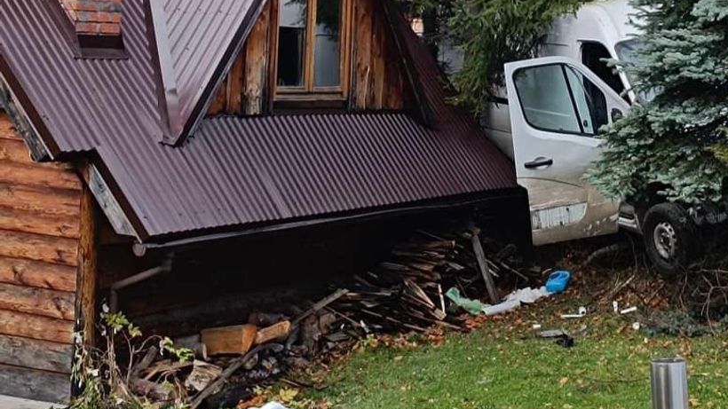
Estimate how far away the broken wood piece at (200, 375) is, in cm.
982.0
